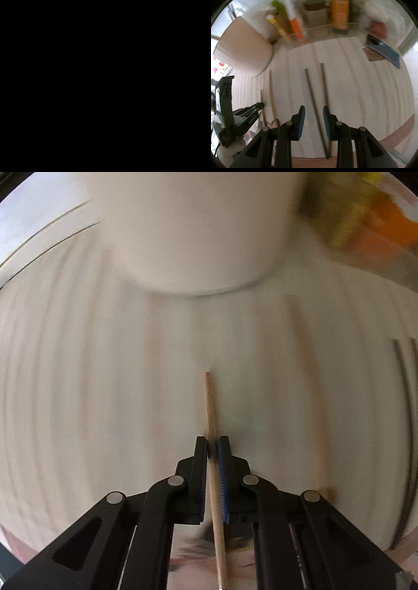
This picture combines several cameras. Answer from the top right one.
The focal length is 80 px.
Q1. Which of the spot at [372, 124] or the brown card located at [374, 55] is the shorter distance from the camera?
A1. Looks like the spot at [372, 124].

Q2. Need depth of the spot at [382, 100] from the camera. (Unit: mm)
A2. It's roughly 147 millimeters from the lens.

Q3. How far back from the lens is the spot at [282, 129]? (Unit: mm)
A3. I'd say 65 millimeters.

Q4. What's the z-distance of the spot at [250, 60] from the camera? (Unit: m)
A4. It's about 0.184 meters away.

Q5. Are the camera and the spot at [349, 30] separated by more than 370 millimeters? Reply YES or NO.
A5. NO.

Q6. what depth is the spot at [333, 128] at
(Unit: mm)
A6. Looks like 69 millimeters.

